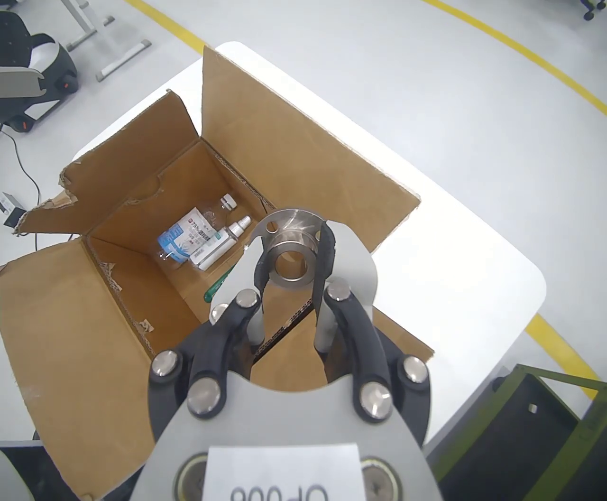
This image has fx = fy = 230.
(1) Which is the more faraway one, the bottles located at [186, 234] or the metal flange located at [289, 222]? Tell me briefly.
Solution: The more distant is the bottles.
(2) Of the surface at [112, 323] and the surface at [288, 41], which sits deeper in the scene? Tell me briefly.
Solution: The surface at [288, 41] is the farther one.
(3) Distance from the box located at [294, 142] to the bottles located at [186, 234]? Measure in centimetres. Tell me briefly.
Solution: About 27.4 centimeters apart.
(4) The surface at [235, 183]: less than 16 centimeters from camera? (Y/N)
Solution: N.
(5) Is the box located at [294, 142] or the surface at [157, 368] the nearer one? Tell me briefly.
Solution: Should be the surface at [157, 368].
